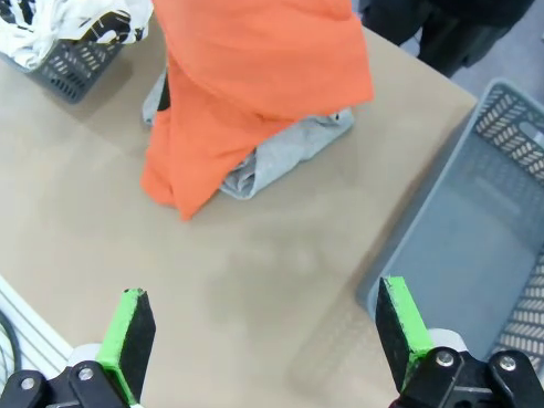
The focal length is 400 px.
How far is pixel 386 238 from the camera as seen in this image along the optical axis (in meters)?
0.483

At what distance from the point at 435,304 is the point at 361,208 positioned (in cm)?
15.5

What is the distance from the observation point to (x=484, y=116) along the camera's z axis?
455 millimetres

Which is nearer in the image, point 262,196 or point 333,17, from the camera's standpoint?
point 333,17

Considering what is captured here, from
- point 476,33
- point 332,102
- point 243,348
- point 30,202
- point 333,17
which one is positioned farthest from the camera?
point 476,33

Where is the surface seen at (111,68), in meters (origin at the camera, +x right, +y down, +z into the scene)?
(-0.234, -0.195, 0.531)

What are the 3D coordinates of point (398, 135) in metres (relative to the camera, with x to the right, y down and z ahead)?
(0.165, -0.089, 0.504)

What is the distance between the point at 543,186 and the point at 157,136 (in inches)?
20.55

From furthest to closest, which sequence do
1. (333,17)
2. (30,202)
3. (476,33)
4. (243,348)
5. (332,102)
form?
(476,33), (30,202), (243,348), (332,102), (333,17)

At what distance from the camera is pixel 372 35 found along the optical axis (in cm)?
53.0

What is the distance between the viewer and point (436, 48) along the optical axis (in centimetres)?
81.6

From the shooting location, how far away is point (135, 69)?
0.528m

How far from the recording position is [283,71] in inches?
11.02

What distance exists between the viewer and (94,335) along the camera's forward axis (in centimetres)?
47.1

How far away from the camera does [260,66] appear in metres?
0.272

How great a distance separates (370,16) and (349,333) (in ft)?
2.333

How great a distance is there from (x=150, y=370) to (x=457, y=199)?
1.465 ft

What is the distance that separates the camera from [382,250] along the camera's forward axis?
1.528 feet

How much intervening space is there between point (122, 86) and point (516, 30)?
5.807 feet

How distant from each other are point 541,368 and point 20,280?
0.656 meters

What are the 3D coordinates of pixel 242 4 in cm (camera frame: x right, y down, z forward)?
(-1.9, -12.4, 23.0)

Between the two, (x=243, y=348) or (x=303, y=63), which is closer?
(x=303, y=63)

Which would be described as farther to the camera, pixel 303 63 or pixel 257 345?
pixel 257 345
